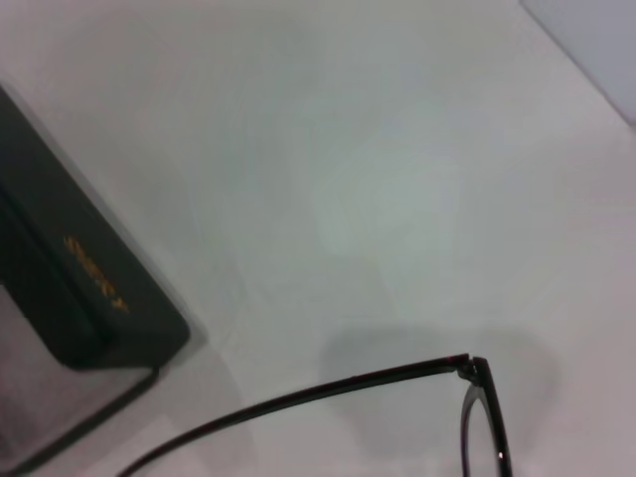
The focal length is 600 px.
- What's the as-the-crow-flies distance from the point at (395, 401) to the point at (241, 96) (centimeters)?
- 18.5 cm
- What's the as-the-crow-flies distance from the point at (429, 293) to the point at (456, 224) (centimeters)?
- 4.2 cm
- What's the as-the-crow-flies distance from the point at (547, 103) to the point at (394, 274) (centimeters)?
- 14.2 cm
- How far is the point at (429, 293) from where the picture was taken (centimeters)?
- 30.2 cm
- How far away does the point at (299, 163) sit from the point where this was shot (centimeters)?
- 32.6 cm
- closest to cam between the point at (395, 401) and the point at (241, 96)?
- the point at (395, 401)
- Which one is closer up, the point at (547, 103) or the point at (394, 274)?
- the point at (394, 274)
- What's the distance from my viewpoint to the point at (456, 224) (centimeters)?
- 31.8 cm
